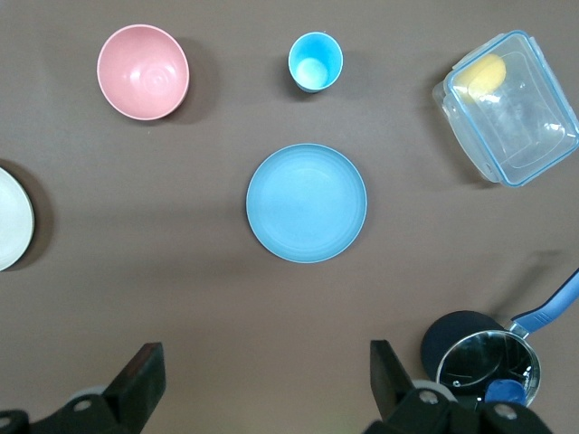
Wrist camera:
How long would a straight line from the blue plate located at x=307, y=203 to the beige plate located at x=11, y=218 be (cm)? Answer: 49.5 cm
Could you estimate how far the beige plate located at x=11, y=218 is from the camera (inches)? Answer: 22.8 in
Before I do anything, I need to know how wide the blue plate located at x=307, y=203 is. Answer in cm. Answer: 20.1 cm
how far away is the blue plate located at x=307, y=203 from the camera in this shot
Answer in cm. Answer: 59.1 cm
